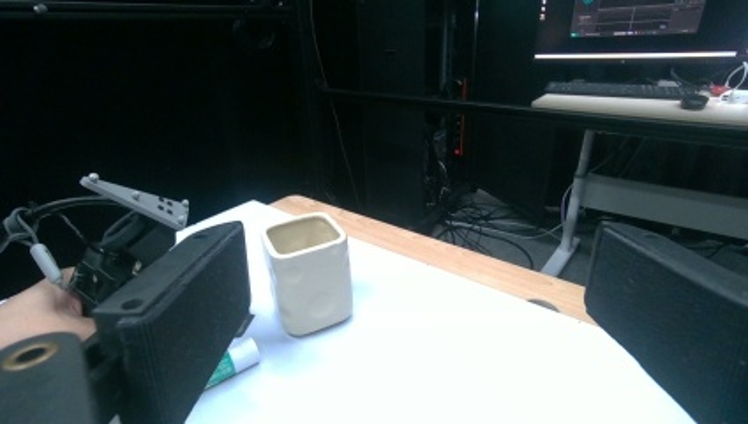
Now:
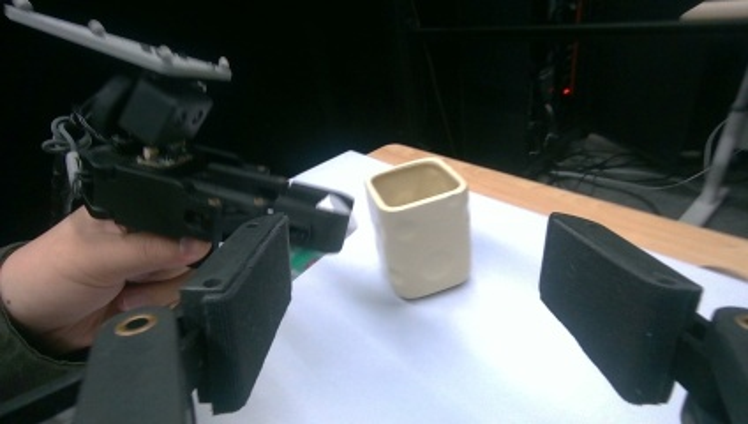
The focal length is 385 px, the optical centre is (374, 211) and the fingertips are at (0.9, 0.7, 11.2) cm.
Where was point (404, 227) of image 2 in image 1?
[293, 271]
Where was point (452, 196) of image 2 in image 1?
[334, 246]
